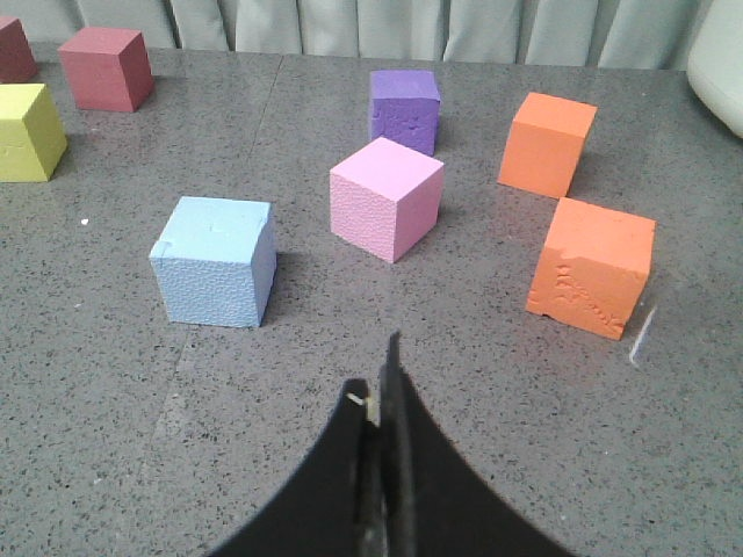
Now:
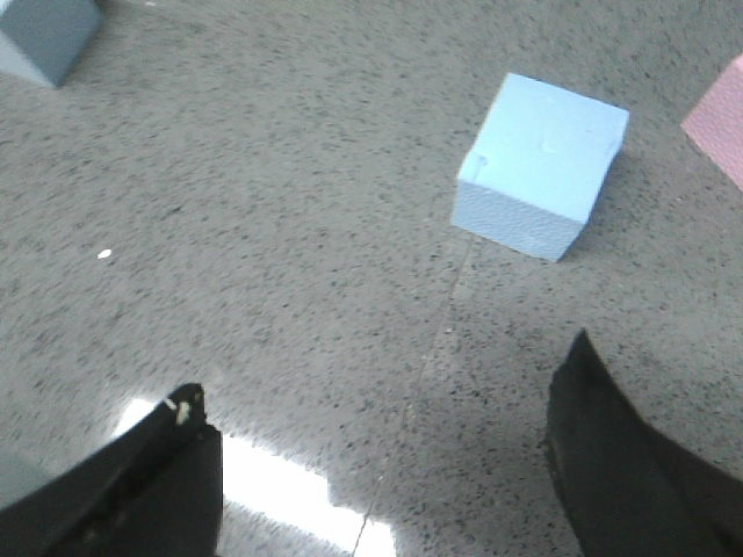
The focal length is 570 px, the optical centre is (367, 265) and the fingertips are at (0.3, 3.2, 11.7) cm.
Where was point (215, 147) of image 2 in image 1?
out of view
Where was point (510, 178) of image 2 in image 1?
[190, 249]
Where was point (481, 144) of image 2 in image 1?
[165, 235]
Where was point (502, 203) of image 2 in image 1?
[190, 270]
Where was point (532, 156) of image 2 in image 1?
[205, 235]
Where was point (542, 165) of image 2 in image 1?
[213, 239]
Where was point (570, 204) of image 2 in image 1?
[237, 255]
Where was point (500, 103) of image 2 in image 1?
[178, 212]
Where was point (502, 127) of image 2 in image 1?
[180, 223]
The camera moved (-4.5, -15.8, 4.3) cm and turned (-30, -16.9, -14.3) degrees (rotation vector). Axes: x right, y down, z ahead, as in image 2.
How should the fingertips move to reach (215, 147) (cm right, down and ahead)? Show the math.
In image 1: out of view, so can't triangulate
Depth by eye ~ 34.2 cm
Right of the camera = (x - centre x) * depth / focal length = (215 - 367) * 34.2 / 570 = -9.1 cm
Down from the camera = (y - centre y) * depth / focal length = (147 - 265) * 34.2 / 570 = -7.1 cm
From the fingertips = (right, down, depth) - fingertips = (-9.1, -7.1, 34.2) - (0.3, 3.2, 11.7) = (-9.4, -10.3, 22.5) cm
Between the fingers? no
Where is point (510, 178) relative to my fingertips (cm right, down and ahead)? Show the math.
In image 1: (190, 249)
Lens distortion: small
With the camera's turn undone = (190, 249) rotated by (30, 16.9, 14.3) degrees = (402, -106)
Disparity in y = -106 - 178 = -284 px
Pixels from centre = -106 - 265 = -371 px
Depth = (focal length * move down - pixels from centre * move ahead) / disparity = (570 * (-15.8) - (-371) * 4.3) / (-284) = (-9006 - (-1595.3)) / (-284) = -7410.7 / (-284) = 26.1 cm
Right of the camera = (x - centre x) * depth / focal length = (510 - 367) * 26.1 / 570 = 6.5 cm
Down from the camera = (y - centre y) * depth / focal length = (178 - 265) * 26.1 / 570 = -4.0 cm
From the fingertips = (right, down, depth) - fingertips = (6.5, -4.0, 26.1) - (0.3, 3.2, 11.7) = (6.2, -7.2, 14.4) cm
Between the fingers? no
